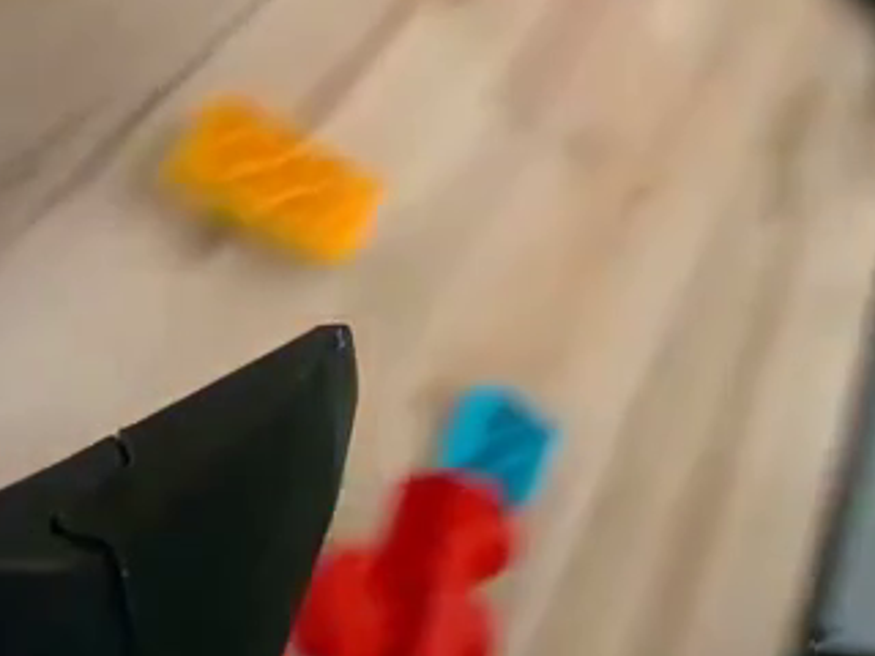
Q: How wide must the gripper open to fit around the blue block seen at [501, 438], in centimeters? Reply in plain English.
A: To fit around the blue block seen at [501, 438], the fingers should spread 3.9 cm.
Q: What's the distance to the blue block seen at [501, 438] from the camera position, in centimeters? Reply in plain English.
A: The distance from the camera to the blue block seen at [501, 438] comes out to 31.3 cm.
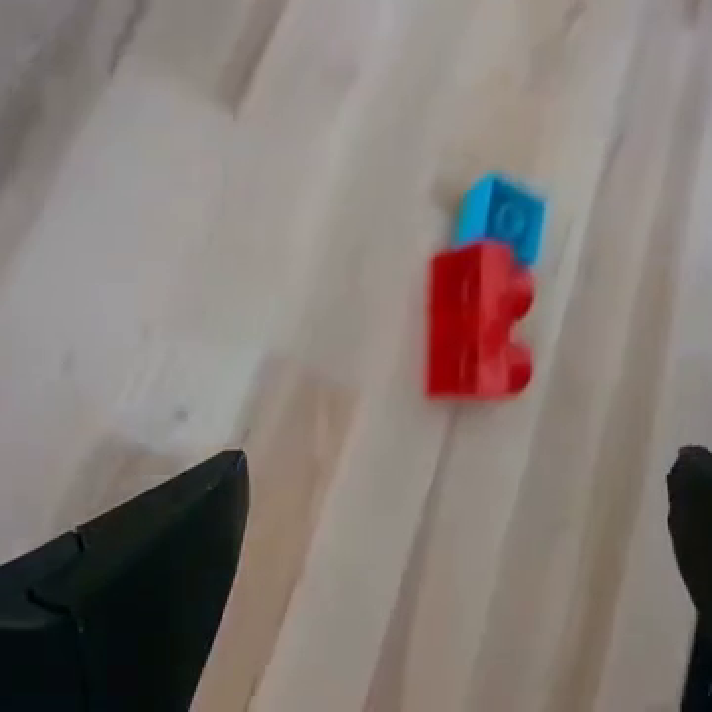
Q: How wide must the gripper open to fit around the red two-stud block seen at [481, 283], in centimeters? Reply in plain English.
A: To fit around the red two-stud block seen at [481, 283], the fingers should spread 3.7 cm.
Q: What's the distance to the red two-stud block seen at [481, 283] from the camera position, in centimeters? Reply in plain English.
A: The distance from the camera to the red two-stud block seen at [481, 283] comes out to 25.5 cm.
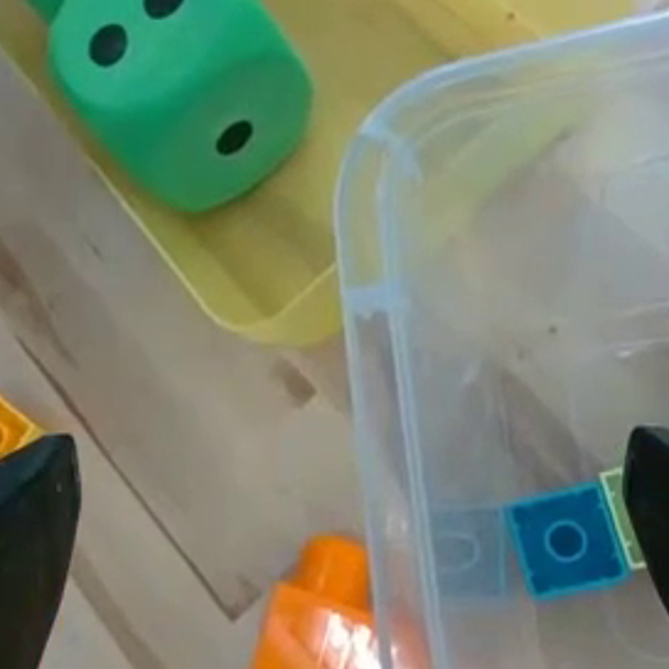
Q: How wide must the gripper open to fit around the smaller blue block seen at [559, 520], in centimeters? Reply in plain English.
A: To fit around the smaller blue block seen at [559, 520], the fingers should spread 3.1 cm.
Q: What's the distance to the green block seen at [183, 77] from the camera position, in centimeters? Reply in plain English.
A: The distance from the camera to the green block seen at [183, 77] comes out to 28.5 cm.
